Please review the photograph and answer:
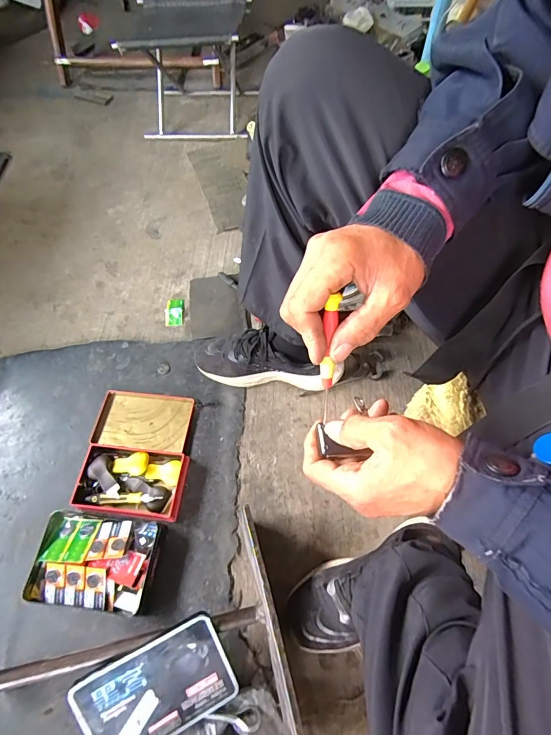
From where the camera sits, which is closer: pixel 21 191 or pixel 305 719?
pixel 305 719

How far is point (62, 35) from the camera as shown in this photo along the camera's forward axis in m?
1.026

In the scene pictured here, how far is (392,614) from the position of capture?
40.8 centimetres

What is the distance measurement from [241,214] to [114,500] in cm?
65.8

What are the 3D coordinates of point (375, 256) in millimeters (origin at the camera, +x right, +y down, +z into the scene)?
(68, -76, 264)

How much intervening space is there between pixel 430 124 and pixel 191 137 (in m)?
0.916

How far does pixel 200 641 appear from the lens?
47.3cm

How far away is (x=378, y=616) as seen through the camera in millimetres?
422

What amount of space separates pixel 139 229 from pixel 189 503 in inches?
24.82

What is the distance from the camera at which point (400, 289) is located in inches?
10.58

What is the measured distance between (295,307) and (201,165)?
0.884 meters

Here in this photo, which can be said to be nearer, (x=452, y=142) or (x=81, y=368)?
(x=452, y=142)

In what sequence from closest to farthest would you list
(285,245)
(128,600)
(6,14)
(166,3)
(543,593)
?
(543,593)
(285,245)
(128,600)
(166,3)
(6,14)

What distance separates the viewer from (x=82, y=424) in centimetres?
67.7

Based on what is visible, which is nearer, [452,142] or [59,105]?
[452,142]

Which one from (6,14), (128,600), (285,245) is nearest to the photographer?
(285,245)

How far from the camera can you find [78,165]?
97.4cm

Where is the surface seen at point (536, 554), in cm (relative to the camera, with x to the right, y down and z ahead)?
(14.9, 10.6, 22.7)

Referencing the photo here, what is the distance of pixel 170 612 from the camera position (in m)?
0.548

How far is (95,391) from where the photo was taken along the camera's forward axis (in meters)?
0.707

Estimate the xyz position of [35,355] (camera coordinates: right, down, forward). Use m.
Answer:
(-0.444, -0.023, 0.735)

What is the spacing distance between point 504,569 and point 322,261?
22.3cm

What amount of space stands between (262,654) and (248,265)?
0.524m
